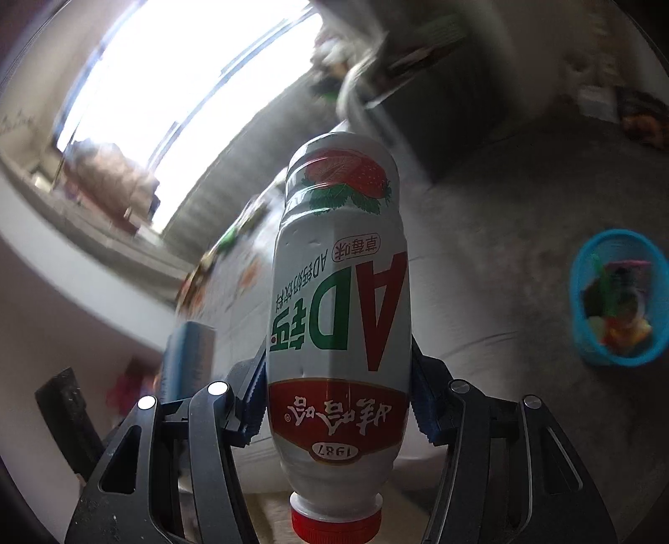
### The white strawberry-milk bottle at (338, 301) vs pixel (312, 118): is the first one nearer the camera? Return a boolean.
true

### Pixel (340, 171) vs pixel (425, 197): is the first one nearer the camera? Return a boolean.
true

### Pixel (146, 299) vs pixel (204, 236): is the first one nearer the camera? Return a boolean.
true

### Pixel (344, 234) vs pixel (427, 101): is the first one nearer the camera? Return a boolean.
true

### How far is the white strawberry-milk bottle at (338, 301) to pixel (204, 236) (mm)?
about 2529mm

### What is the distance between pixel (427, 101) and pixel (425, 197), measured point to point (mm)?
about 379mm

